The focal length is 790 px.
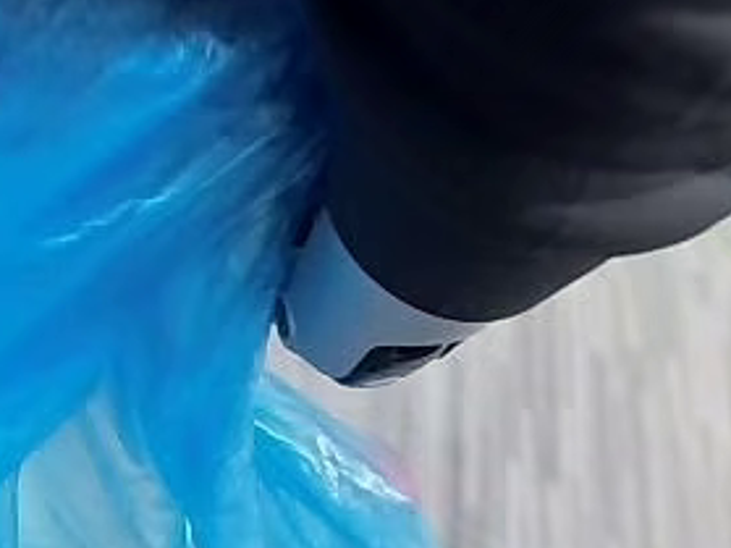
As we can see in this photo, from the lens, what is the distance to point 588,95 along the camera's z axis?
0.102 meters

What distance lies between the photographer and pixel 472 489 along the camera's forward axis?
3.504 feet

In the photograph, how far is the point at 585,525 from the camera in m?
1.234

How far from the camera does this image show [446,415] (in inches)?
42.03

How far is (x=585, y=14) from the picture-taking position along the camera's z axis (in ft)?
0.308

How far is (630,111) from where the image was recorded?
0.339 feet

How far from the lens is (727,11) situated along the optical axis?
0.097 meters

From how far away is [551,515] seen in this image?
117.5 centimetres
